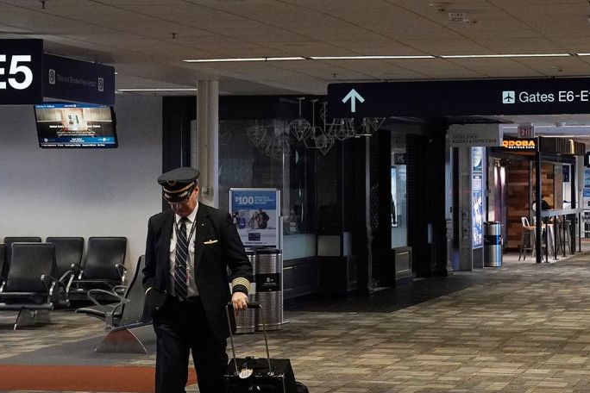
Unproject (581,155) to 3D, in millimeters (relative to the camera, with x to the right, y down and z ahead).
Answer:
(7711, -1102, 33454)

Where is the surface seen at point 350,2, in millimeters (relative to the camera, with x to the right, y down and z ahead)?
(366, -1279, 8240)

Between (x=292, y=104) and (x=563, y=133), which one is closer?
(x=292, y=104)

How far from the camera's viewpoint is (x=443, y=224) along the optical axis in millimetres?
21008

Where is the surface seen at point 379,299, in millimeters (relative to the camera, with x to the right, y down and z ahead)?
(1135, 1392, 16907)

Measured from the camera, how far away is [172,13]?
8.80 m

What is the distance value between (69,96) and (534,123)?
1499cm

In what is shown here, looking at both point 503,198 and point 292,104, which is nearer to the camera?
point 292,104

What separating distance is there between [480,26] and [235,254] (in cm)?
349

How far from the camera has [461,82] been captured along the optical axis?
44.5 feet

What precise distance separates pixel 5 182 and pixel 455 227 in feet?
27.3

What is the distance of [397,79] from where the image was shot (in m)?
13.9

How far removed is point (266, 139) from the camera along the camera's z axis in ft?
53.3

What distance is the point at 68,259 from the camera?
16593 mm

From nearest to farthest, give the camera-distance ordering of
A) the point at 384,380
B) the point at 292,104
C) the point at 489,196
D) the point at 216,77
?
1. the point at 384,380
2. the point at 216,77
3. the point at 292,104
4. the point at 489,196

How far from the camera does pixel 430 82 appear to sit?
44.9 feet

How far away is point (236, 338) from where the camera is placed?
12968mm

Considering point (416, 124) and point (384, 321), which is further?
point (416, 124)

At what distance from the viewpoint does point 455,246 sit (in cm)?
2220

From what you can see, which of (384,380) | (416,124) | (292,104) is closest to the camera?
(384,380)

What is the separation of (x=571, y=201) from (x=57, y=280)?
20.9 m

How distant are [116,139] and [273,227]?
3.24 metres

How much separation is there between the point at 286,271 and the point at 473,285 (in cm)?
409
